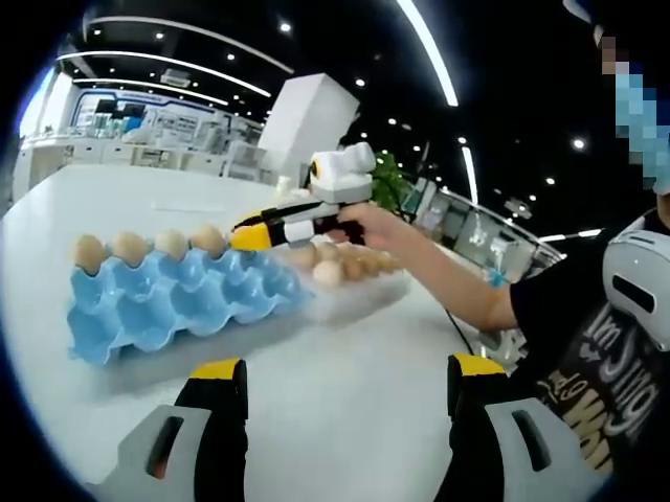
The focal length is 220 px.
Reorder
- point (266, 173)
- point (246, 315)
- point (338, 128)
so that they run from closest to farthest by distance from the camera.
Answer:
point (246, 315)
point (266, 173)
point (338, 128)

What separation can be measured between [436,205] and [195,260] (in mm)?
6508

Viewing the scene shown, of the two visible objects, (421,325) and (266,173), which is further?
(266,173)

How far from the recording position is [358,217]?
28.2 centimetres

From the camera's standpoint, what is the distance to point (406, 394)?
0.181 meters

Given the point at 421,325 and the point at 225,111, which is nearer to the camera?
the point at 421,325

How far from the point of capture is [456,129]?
10.354 feet

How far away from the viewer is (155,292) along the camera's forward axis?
0.124 metres

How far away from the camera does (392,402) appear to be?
0.550ft

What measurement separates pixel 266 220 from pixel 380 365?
0.231 meters

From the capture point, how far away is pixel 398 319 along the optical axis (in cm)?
32.2

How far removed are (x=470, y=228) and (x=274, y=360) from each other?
6688 mm

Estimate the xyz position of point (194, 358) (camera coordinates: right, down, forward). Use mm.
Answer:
(-115, 78, 130)

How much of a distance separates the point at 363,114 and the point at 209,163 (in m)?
3.332

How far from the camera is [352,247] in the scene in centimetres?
40.5

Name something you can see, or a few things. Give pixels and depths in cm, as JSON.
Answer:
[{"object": "blue egg tray", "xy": [173, 303], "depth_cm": 12.8}, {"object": "white tray", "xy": [351, 288], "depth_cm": 28.5}]

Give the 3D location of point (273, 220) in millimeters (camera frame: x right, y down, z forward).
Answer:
(-83, -44, 255)

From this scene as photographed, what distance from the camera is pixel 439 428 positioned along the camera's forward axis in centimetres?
14.5
